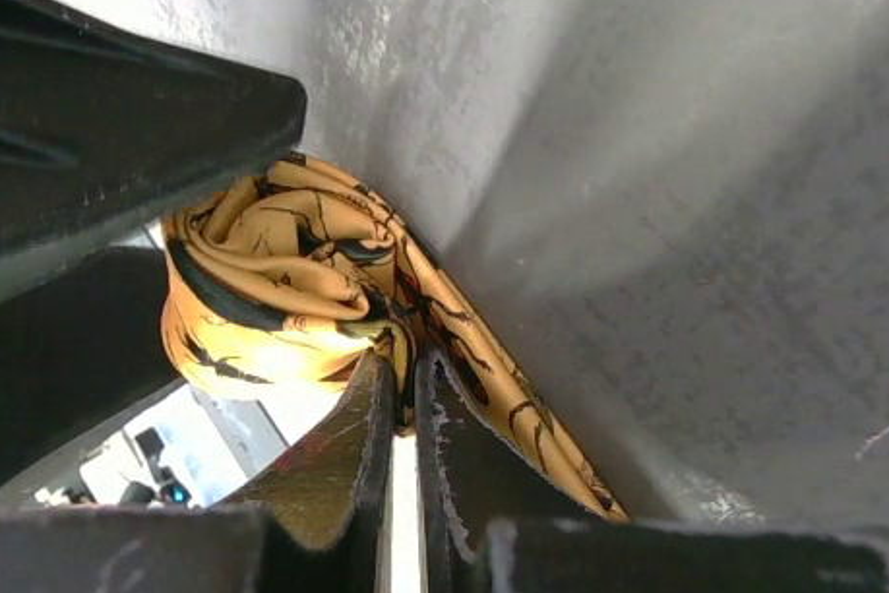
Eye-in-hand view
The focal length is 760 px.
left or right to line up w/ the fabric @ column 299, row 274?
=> left
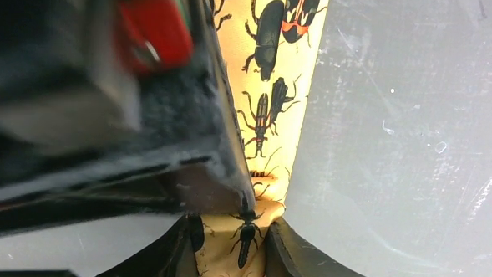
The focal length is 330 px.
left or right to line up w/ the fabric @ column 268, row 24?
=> right
